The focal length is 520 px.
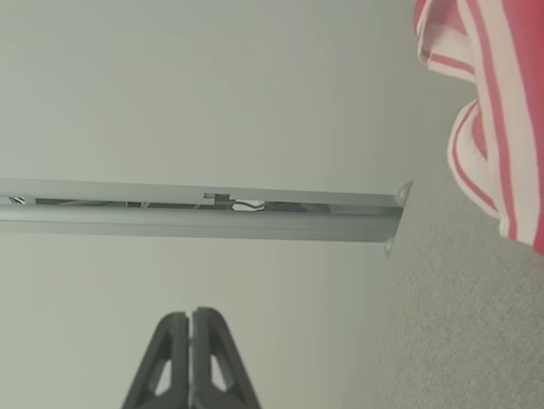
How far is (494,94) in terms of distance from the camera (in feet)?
0.598

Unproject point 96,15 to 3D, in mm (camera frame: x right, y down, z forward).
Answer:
(-179, -194, 520)

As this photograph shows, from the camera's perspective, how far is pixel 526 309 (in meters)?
0.233

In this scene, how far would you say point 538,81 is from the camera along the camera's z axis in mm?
165

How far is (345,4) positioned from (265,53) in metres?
0.092

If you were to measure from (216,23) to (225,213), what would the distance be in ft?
0.739

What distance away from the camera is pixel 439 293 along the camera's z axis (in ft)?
1.047

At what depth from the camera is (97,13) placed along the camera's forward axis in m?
0.520

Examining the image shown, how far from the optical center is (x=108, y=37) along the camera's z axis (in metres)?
0.533

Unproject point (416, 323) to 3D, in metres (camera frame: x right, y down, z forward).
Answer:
(0.092, 0.078, 0.351)

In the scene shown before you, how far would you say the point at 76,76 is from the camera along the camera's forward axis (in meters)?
0.545

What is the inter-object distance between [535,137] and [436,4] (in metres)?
0.092

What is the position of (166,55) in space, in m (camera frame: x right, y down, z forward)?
(-0.112, -0.158, 0.552)

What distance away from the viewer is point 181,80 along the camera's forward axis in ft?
1.862

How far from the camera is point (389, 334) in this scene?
399 millimetres

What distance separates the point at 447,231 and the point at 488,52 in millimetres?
153
